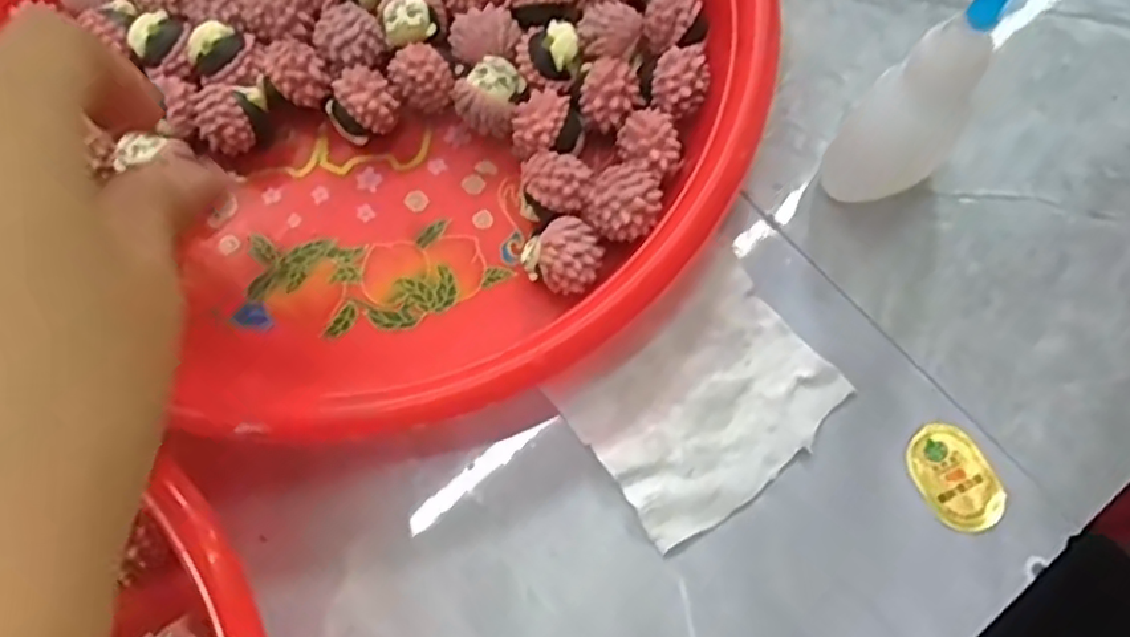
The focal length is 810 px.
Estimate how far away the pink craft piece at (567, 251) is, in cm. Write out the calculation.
Endpoints: (531, 280), (593, 229)
Physical size ≈ 2.2 cm
Apparent size = √((593 − 531)² + (280 − 229)²) = 80 px
Depth = focal length × physical size ÷ apparent size = 810 × 2.2 ÷ 80 = 22.3 cm
